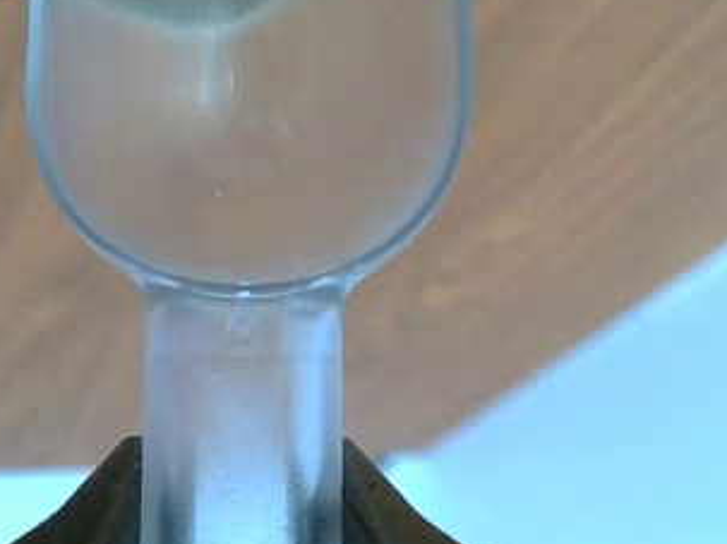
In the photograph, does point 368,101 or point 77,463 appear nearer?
point 368,101

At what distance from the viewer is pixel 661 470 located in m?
0.536

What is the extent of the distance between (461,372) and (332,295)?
466mm

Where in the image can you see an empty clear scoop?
[243, 49]

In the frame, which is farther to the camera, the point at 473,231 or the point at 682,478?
the point at 682,478

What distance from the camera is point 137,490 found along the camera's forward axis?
10.8 centimetres

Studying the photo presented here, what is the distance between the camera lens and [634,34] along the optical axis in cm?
33.3

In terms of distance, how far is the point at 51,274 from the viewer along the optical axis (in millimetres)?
355

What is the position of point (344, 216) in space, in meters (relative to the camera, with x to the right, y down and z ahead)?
(-0.002, -0.006, 0.109)

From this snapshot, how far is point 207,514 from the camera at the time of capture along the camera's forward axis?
0.335 ft

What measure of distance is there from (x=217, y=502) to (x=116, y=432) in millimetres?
427

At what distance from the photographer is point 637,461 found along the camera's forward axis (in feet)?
1.804

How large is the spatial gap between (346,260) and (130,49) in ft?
0.111

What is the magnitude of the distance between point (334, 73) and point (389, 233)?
19mm

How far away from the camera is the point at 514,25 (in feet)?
1.018

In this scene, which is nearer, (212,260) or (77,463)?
(212,260)

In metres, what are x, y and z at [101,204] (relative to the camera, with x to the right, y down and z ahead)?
(-0.029, -0.008, 0.104)

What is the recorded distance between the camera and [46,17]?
10.3 cm
